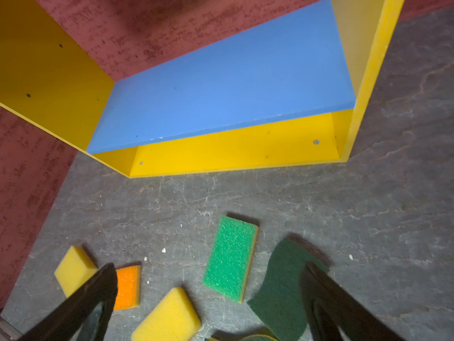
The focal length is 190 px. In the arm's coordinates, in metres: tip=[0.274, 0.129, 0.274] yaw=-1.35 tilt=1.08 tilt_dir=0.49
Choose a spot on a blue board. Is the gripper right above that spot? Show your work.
Blue board: at (270, 75)
Spot straight below the gripper: (275, 286)
Error right in the image ≈ 0.058 m (measured in the arm's xy plane; from this camera angle, the point appears left of the landing spot)
Error up in the image ≈ 0.251 m
Image right, in the arm's axes = (cos(yaw), sin(yaw)) = (cos(-1.35), sin(-1.35)) = (0.219, -0.976)
Image up, in the arm's axes = (-sin(yaw), cos(yaw)) = (0.976, 0.219)
Move = error right · image right + error up · image up = 0.058 · (0.219, -0.976) + 0.251 · (0.976, 0.219) = (0.258, -0.002) m
New position = tip + move = (0.274, 0.129) + (0.258, -0.002) = (0.532, 0.127) m
Length of the move = √(0.258² + (-0.002)²) = 0.258 m
Lined up (within 0.02 m)? 0.258 ≥ 0.02, so no
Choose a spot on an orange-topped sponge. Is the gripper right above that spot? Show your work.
Orange-topped sponge: at (128, 275)
Spot straight below the gripper: (275, 286)
Error right in the image ≈ -0.288 m
Error up in the image ≈ 0.022 m
Image right, in the arm's axes = (cos(yaw), sin(yaw)) = (cos(-1.35), sin(-1.35)) = (0.219, -0.976)
Image up, in the arm's axes = (-sin(yaw), cos(yaw)) = (0.976, 0.219)
Move = error right · image right + error up · image up = -0.288 · (0.219, -0.976) + 0.022 · (0.976, 0.219) = (-0.042, 0.286) m
New position = tip + move = (0.274, 0.129) + (-0.042, 0.286) = (0.232, 0.415) m
Length of the move = √((-0.042)² + 0.286²) = 0.289 m
Lined up (within 0.02 m)? 0.289 ≥ 0.02, so no
